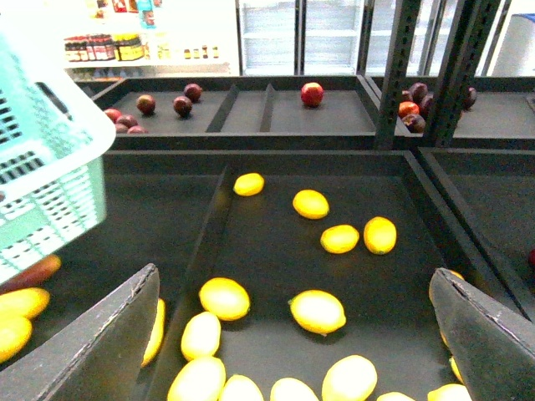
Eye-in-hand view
> Am I right that the lemon at (x=317, y=312) is wider than 100 mm?
nope
